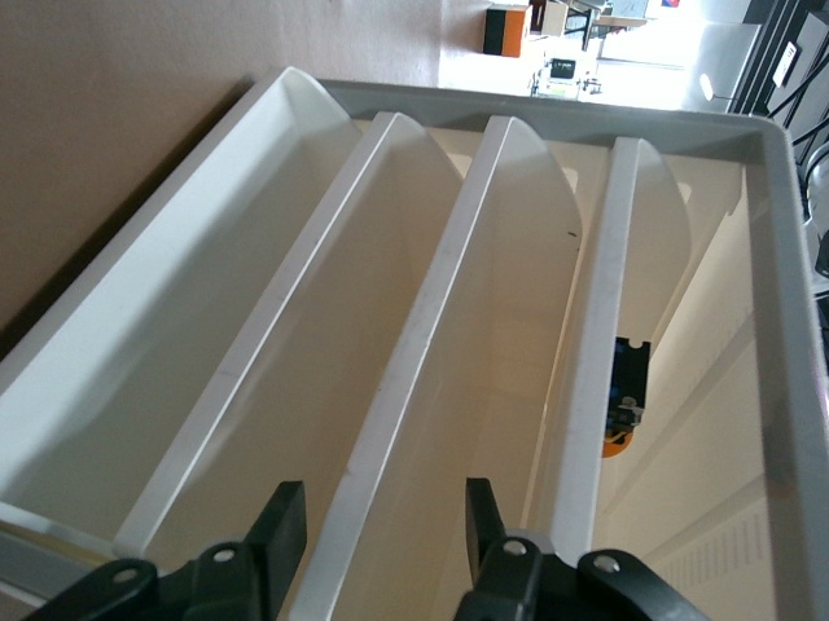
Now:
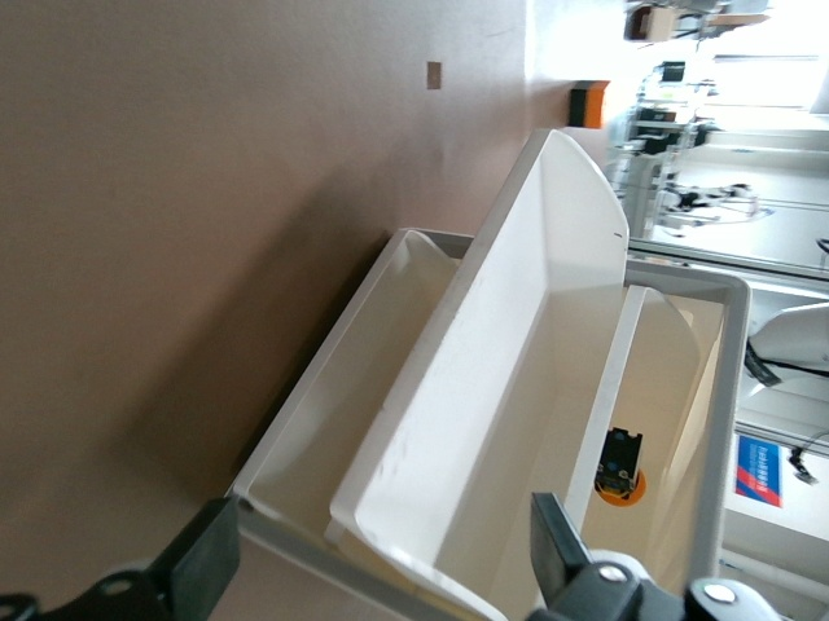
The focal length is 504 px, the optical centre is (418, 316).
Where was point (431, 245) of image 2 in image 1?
[324, 94]
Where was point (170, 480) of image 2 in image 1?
out of view
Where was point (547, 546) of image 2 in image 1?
on the gripper
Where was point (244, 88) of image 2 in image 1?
out of view
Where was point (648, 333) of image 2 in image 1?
[633, 215]
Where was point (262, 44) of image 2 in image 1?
out of view
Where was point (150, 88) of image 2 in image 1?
out of view
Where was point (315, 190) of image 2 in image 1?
out of view
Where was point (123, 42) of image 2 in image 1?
out of view
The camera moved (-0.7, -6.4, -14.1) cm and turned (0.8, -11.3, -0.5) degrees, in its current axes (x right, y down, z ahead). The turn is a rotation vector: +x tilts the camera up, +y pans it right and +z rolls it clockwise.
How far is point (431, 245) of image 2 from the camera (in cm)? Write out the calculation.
In image 1: (324, 94)
Lens distortion: small
Corrected for the turn = (324, 94) rotated by (-0.8, 11.3, 0.5) degrees = (427, 106)
Disparity in y = 106 - 245 = -139 px
Pixels from centre = 106 - 316 = -210 px
Depth = (focal length * move down - pixels from centre * move ahead) / disparity = (504 * (-6.4) - (-210) * (-14.1)) / (-139) = (-3225.6 - 2961) / (-139) = -6186.6 / (-139) = 44.5 cm
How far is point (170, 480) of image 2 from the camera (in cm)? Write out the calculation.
In image 1: out of view, so can't triangulate
Depth: about 29.5 cm
